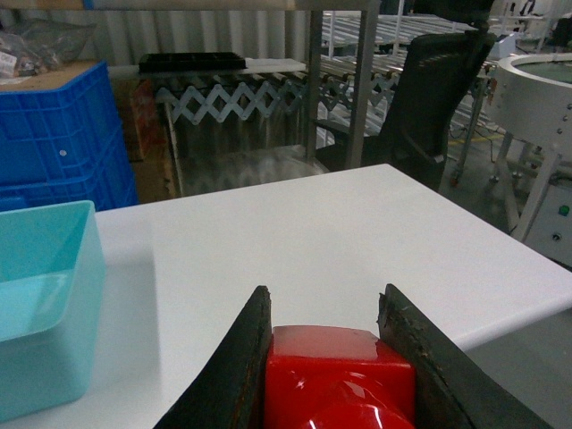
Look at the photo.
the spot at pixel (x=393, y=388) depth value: 7.6 cm
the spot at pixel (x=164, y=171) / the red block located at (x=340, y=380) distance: 117.4 cm
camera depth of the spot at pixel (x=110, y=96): 91.2 cm
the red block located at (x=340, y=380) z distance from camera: 7.1 cm
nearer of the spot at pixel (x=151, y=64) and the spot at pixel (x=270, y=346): the spot at pixel (x=270, y=346)
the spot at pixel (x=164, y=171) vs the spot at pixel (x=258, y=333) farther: the spot at pixel (x=164, y=171)
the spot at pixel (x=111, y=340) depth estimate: 41.4 cm
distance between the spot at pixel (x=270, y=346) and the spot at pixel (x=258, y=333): 1.2 cm
